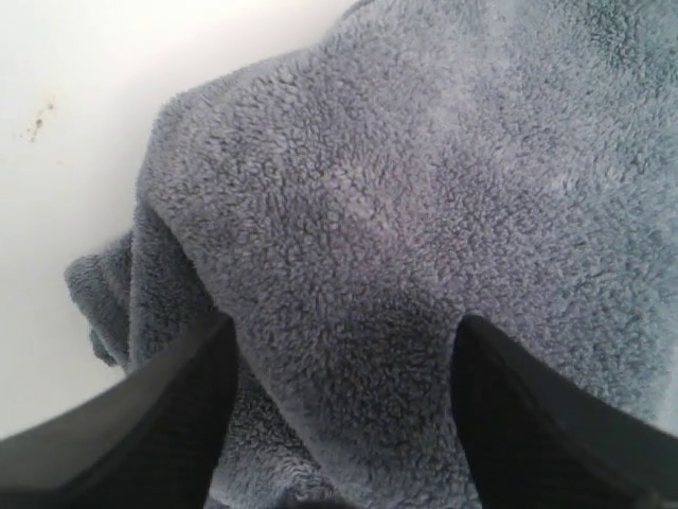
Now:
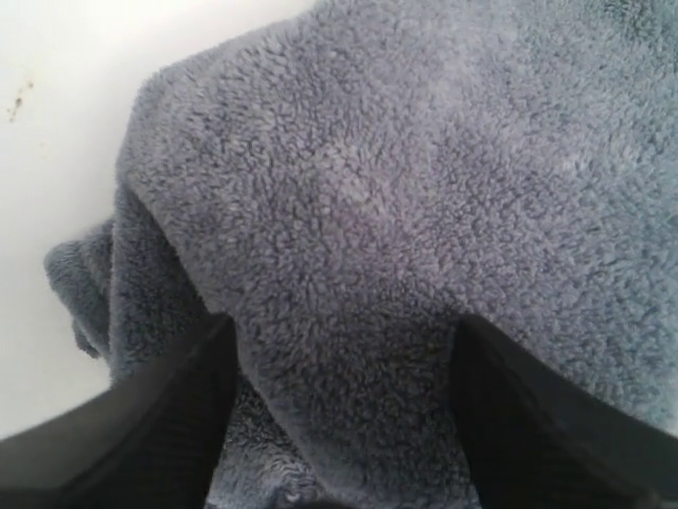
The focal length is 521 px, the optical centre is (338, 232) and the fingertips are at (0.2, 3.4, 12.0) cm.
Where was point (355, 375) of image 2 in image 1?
[361, 379]
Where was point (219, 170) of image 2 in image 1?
[235, 189]
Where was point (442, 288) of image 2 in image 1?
[441, 298]
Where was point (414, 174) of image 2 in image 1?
[415, 193]
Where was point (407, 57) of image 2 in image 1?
[407, 87]
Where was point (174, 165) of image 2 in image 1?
[192, 185]
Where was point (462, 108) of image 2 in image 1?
[458, 132]
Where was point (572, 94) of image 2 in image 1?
[560, 119]
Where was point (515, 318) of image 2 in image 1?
[509, 326]
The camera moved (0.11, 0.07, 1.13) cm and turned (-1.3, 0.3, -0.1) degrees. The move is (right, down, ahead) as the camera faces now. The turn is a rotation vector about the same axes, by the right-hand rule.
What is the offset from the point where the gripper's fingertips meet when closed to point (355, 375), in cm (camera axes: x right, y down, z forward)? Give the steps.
Match in image 1: (361, 379)
Lens distortion: small
Corrected for the turn = (361, 379) rotated by (1.3, -0.3, 0.1) degrees = (358, 366)
Shift in y = 366 − 375 = -9 px, too small to triangulate
Depth by eye ≈ 12.7 cm
Right of the camera = (x − centre x) × depth ÷ focal length = (355 − 338) × 12.7 ÷ 521 = 0.4 cm
Down from the camera = (y − centre y) × depth ÷ focal length = (375 − 232) × 12.7 ÷ 521 = 3.5 cm
Offset = (right, down, depth) − fingertips = (0.4, 3.5, 12.7) − (0.2, 3.4, 12.0) = (0.2, 0.1, 0.7) cm
Between the fingers? maybe
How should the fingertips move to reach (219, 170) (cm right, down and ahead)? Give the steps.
Match in image 1: (235, 189)
Lens distortion: small
Corrected for the turn = (235, 189) rotated by (1.3, -0.3, 0.1) degrees = (232, 177)
Shift in x = 232 − 219 = 13 px
Pixels from centre = 232 − 338 = -106 px
Depth = (focal length × move right − pixels from centre × move ahead) ÷ shift = (521 × 0.11 − (-106) × 1.13) ÷ 13 = (57.31 − (-119.78)) ÷ 13 = 177.09 ÷ 13 = 13.6 cm
Right of the camera = (x − centre x) × depth ÷ focal length = (219 − 338) × 13.6 ÷ 521 = -3.1 cm
Down from the camera = (y − centre y) × depth ÷ focal length = (170 − 232) × 13.6 ÷ 521 = -1.6 cm
Offset = (right, down, depth) − fingertips = (-3.1, -1.6, 13.6) − (0.2, 3.4, 12.0) = (-3.3, -5.0, 1.6) cm
Between the fingers? no
